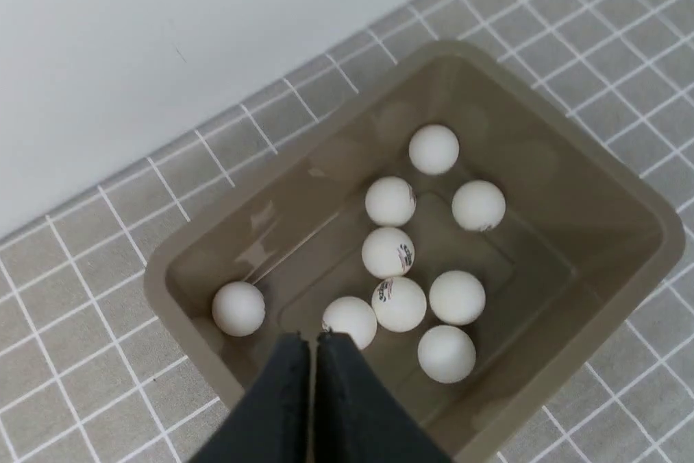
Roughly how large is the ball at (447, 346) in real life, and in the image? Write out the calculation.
Actual size ≈ 3.9 cm
Edges: (447, 325), (447, 383)
Apparent size = 383 − 325 = 58 px
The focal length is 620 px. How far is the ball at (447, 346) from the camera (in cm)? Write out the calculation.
Depth = focal length × actual size / apparent size = 620 × 3.9 / 58 = 41.7 cm
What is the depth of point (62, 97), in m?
0.42
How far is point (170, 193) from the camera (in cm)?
51.6
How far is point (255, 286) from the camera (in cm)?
48.1
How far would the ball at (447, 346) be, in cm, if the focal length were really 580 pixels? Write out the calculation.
Depth = focal length × actual size / apparent size = 580 × 3.9 / 58 = 39.0 cm
